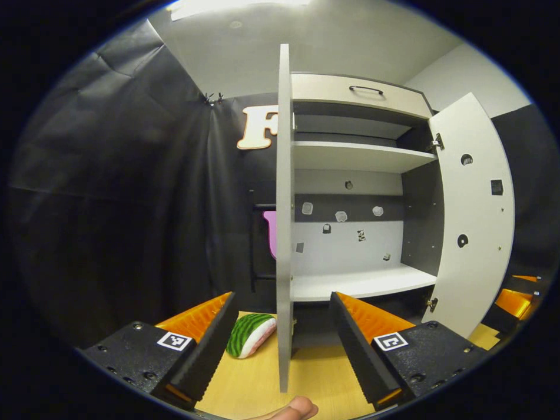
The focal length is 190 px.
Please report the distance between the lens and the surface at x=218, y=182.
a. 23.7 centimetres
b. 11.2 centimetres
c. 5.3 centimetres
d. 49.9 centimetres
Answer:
d
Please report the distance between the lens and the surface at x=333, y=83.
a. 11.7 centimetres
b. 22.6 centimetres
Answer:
b
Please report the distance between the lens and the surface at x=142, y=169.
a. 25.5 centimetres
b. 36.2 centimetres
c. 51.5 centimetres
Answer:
b
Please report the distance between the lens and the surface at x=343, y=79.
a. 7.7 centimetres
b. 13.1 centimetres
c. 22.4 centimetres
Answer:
c
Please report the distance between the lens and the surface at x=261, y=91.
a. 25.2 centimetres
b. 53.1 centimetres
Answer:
b
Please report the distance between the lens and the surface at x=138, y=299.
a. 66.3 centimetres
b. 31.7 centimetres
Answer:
b
